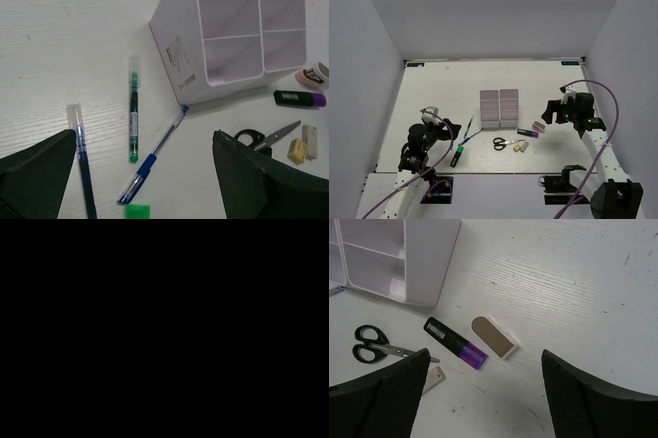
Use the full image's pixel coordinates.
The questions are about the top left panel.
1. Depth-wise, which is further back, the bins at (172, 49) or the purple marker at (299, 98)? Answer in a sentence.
Seen from the camera, of the bins at (172, 49) and the purple marker at (299, 98) the further one is the purple marker.
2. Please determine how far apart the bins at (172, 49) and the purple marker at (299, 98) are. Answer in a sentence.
From the bins at (172, 49) to the purple marker at (299, 98) it is 9.7 inches.
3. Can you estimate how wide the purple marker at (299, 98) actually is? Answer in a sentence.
The physical width of the purple marker at (299, 98) comes out to 1.0 inches.
